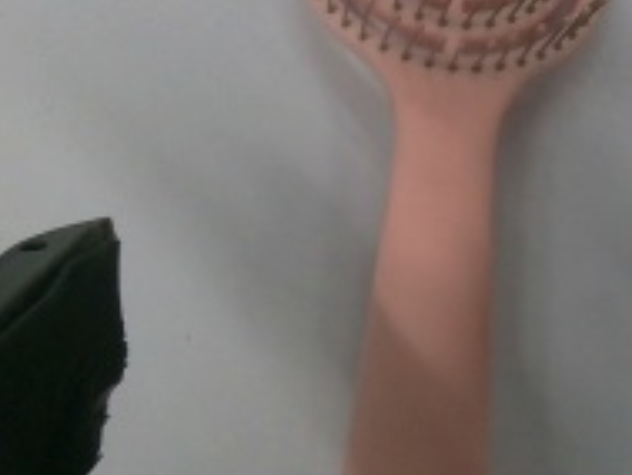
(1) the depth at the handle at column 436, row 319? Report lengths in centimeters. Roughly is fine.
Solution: It's about 13 centimeters away.
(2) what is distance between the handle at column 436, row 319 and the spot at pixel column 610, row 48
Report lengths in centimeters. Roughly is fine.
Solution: It's about 8 centimeters.
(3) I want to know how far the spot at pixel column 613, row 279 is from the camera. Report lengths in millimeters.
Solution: 158 millimeters.
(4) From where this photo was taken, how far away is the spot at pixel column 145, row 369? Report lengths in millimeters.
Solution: 159 millimeters.
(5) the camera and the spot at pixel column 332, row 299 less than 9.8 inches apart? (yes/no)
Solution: Yes.
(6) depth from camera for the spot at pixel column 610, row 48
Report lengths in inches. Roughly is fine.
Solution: Depth: 6 inches.
